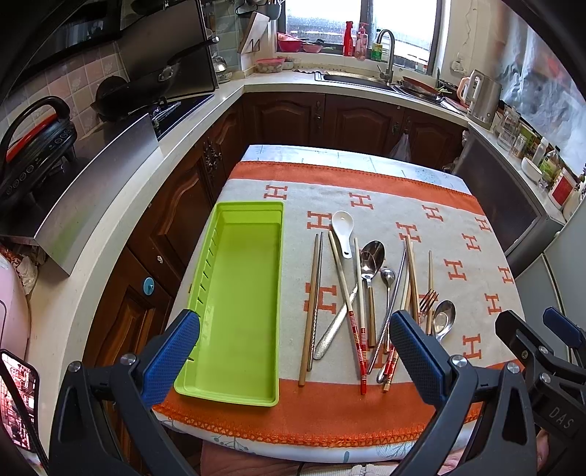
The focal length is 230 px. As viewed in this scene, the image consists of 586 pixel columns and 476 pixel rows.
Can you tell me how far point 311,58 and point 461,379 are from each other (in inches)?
61.56

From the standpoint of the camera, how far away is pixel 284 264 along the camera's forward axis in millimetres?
349

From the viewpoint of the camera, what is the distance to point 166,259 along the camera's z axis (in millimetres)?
459

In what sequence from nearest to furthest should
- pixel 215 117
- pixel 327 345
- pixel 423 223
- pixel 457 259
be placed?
pixel 327 345
pixel 457 259
pixel 423 223
pixel 215 117

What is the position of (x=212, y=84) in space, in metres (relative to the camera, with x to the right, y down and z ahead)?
(-0.317, -0.659, 0.692)

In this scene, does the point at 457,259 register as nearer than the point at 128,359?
No

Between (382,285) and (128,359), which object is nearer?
(128,359)

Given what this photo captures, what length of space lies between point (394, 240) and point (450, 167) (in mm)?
969

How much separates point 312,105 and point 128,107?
2.383 feet

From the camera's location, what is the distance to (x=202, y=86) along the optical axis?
689mm

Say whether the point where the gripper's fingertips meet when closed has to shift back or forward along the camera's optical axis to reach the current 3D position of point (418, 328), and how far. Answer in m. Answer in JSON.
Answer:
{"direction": "back", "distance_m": 0.042}

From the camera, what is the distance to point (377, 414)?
0.211 m

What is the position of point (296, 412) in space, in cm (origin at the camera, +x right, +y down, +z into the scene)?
(0.6, 20.0, 21.9)

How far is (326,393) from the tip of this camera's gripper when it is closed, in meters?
0.184

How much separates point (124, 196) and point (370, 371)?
1.554 ft

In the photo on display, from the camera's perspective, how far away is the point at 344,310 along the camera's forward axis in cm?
30.1

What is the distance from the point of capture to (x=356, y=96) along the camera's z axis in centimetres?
77.1

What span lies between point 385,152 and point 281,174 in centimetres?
74.7

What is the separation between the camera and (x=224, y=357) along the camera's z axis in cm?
25.9

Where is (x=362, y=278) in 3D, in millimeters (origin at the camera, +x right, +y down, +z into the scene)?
(109, 46, 330)

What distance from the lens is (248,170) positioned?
0.500m

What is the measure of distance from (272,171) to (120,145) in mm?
340

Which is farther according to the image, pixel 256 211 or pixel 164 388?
pixel 256 211

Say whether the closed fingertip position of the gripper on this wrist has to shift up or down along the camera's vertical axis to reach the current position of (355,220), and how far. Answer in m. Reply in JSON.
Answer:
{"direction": "up", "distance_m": 0.085}

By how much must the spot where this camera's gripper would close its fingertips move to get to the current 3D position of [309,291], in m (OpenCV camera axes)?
(0.026, 0.028, 0.191)

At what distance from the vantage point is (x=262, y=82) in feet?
2.568

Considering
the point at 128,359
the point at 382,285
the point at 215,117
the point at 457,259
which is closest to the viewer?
the point at 128,359
